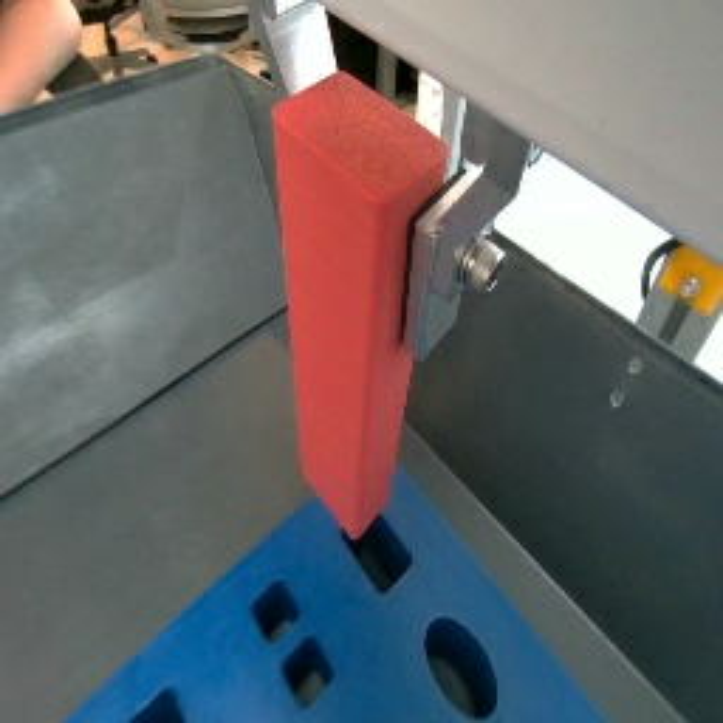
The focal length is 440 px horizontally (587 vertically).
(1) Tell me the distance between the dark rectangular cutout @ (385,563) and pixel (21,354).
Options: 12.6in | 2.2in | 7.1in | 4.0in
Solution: 12.6in
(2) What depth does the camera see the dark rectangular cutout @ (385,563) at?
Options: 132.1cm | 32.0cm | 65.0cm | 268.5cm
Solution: 32.0cm
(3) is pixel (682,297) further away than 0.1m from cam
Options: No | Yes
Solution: Yes
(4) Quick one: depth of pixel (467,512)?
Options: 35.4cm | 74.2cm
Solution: 35.4cm
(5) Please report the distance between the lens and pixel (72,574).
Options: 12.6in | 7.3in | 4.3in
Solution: 12.6in
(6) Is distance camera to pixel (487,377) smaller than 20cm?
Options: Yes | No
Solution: No
